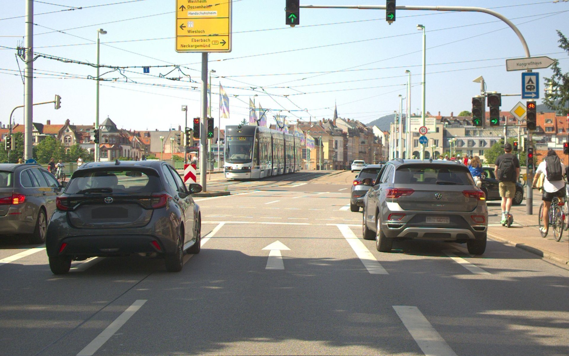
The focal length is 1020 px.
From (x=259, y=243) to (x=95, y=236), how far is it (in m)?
5.66

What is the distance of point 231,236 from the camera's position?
62.9 ft

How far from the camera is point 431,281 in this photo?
12792mm

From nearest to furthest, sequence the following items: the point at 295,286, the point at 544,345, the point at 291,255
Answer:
the point at 544,345
the point at 295,286
the point at 291,255

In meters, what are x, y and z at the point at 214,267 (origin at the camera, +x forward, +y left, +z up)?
(14.05, 0.94, -1.28)

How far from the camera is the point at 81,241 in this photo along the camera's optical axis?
12436 mm

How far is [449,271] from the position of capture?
554 inches

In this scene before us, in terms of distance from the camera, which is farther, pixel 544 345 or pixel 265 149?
pixel 265 149

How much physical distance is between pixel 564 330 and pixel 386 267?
5191 mm

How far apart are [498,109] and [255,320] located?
20.1m

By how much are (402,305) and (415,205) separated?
5.34 metres

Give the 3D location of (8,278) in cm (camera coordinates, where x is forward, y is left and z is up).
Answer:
(1309, 354, -133)

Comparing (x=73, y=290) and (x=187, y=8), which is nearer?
(x=73, y=290)

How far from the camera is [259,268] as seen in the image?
547 inches

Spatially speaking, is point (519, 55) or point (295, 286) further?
point (519, 55)

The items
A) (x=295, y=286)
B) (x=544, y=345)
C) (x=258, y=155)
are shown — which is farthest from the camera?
(x=258, y=155)

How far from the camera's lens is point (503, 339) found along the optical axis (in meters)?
8.79

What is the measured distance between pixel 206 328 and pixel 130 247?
141 inches

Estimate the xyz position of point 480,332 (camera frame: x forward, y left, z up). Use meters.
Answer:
(9.15, -1.78, -1.41)

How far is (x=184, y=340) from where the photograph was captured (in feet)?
27.9

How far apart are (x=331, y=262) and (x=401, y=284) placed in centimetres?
244

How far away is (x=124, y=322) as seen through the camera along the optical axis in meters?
9.43

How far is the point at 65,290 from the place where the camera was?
1197 centimetres
